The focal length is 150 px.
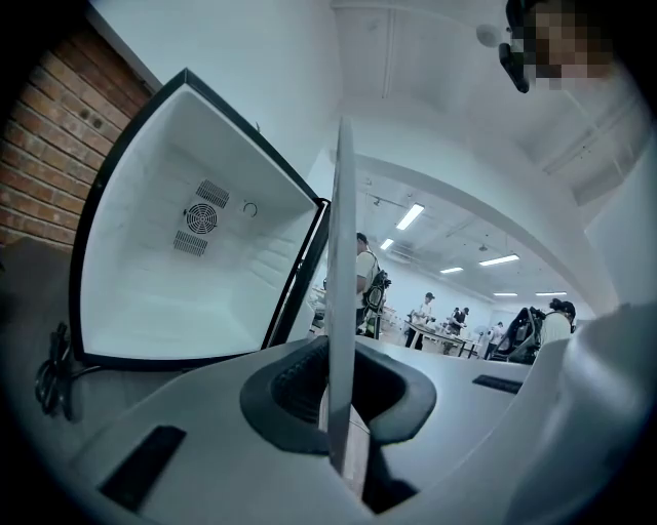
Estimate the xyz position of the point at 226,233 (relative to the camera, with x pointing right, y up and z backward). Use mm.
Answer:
(-304, 80, -402)

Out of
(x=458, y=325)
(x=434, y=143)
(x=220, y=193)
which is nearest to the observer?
(x=220, y=193)

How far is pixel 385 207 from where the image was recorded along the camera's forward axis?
348.1cm

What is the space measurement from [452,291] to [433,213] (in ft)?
8.72

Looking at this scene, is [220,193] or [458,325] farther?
[458,325]

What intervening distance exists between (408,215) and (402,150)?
84.25 inches

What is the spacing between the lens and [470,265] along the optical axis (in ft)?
12.05

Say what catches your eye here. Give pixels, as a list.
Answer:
- shelf (340, 298)

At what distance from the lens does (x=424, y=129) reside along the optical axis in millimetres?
1138

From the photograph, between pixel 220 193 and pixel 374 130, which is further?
pixel 374 130

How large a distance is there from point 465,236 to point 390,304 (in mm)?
2703

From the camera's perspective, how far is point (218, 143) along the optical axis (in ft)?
0.67

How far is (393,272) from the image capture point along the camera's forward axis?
4.44 meters

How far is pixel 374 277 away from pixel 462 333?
4470 millimetres

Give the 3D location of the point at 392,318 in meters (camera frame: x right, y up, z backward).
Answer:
(1.804, -1.671, -4.131)

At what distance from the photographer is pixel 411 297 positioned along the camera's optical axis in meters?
4.20

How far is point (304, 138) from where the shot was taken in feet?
3.46

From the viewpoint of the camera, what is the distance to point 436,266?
4451mm
